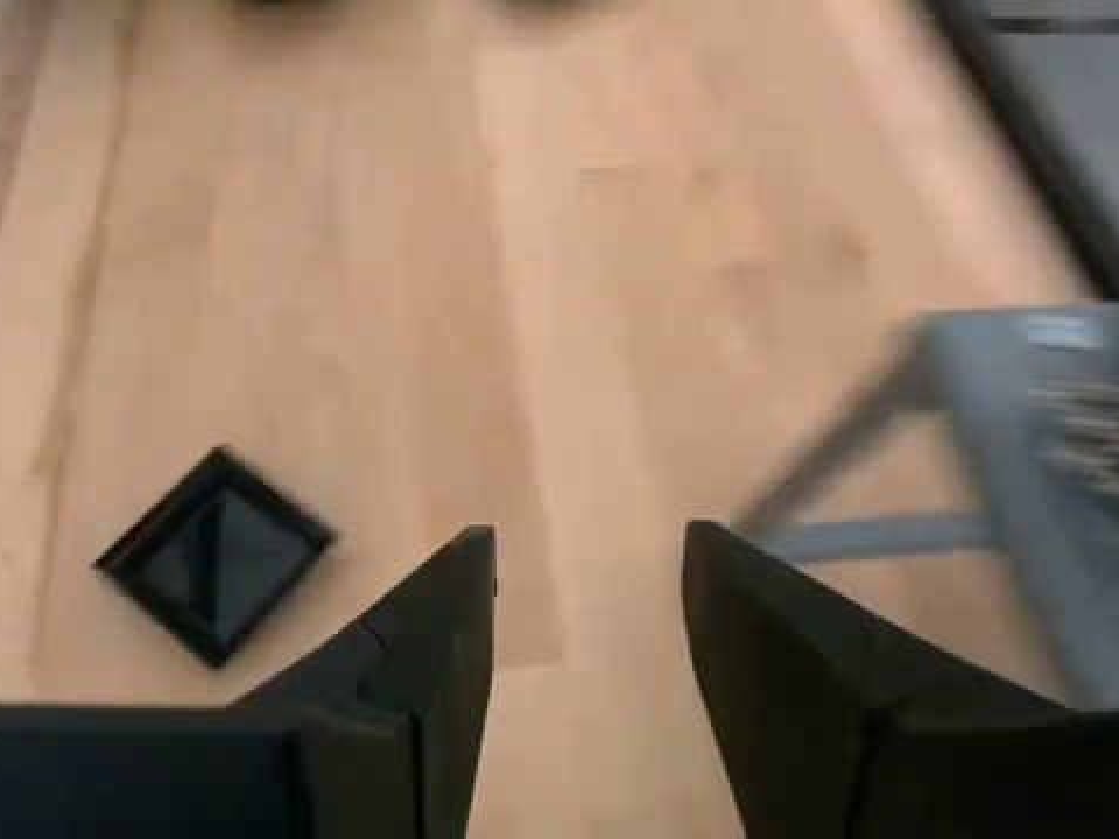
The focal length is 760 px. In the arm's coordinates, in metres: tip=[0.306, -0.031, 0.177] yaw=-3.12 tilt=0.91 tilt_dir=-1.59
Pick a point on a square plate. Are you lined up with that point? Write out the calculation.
Square plate: pixel (215, 555)
Going straight down, the gripper lands at: (514, 748)
Error right in the image ≈ -0.113 m
Error up in the image ≈ 0.063 m
Image right, in the arm's axes = (cos(yaw), sin(yaw)) = (cos(-3.12), sin(-3.12)) = (-1.000, -0.022)
Image up, in the arm's axes = (-sin(yaw), cos(yaw)) = (0.022, -1.000)
Move = error right · image right + error up · image up = -0.113 · (-1.000, -0.022) + 0.063 · (0.022, -1.000) = (0.114, -0.061) m
Goal = tip + move = (0.306, -0.031) + (0.114, -0.061) = (0.420, -0.092) m
Distance to move = √(0.114² + (-0.061)²) = 0.129 m
Lined up (within 0.02 m)? 0.129 ≥ 0.02, so no
